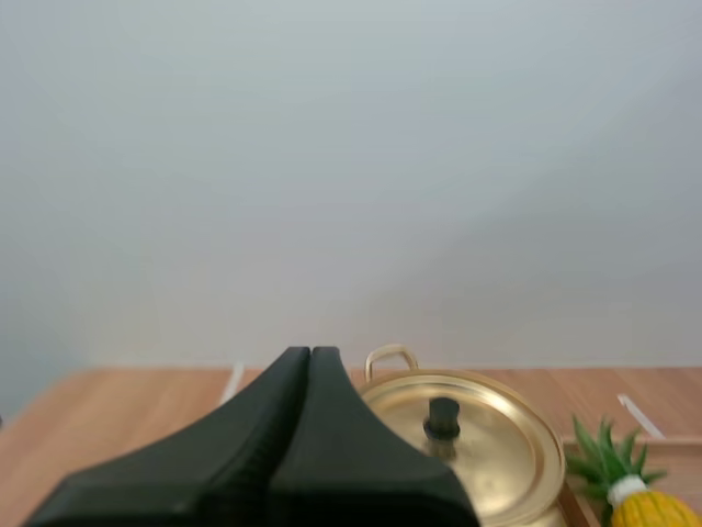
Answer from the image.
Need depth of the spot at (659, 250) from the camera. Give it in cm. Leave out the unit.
48.7
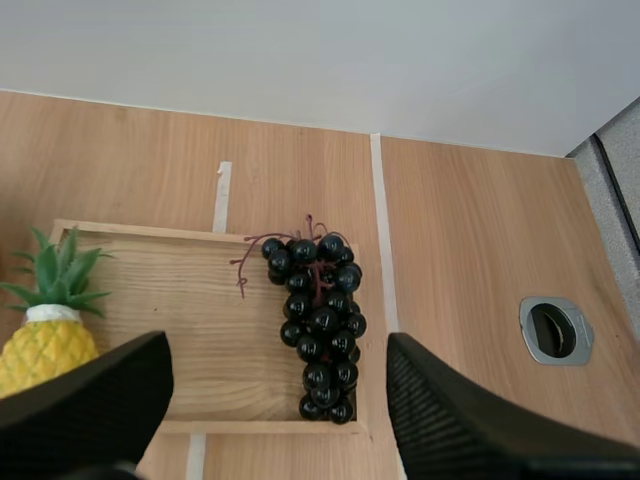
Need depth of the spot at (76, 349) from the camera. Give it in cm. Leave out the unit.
25.4
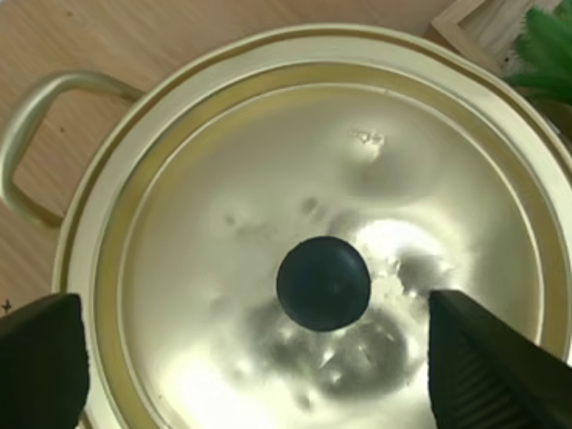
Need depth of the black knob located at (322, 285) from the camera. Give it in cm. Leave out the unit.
16.0
